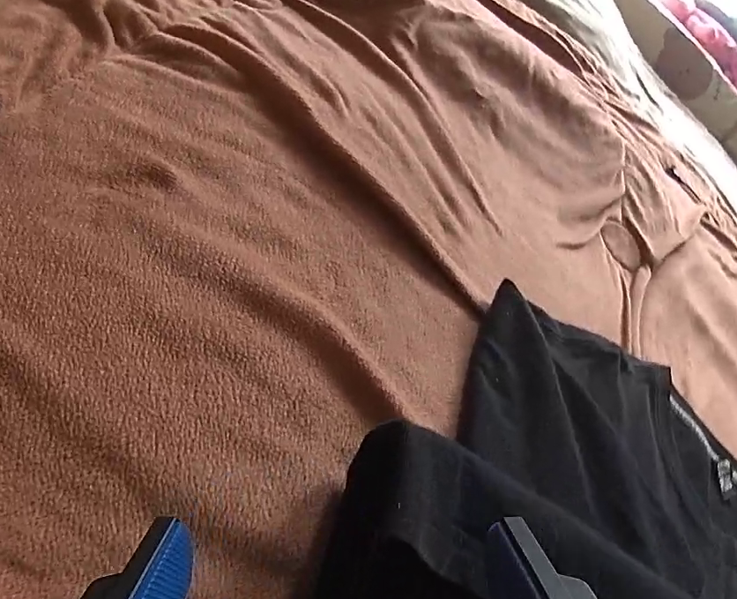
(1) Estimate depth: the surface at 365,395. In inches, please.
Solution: The surface at 365,395 sits about 8.3 inches away.
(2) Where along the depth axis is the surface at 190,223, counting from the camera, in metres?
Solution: It's about 0.217 metres away.
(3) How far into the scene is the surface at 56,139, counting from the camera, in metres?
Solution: Its depth is about 0.205 metres.
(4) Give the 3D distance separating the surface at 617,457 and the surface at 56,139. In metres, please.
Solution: Roughly 0.321 metres in a straight line.
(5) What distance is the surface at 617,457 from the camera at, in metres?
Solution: That's 0.269 metres.
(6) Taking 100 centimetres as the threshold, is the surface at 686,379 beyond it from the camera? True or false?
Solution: False
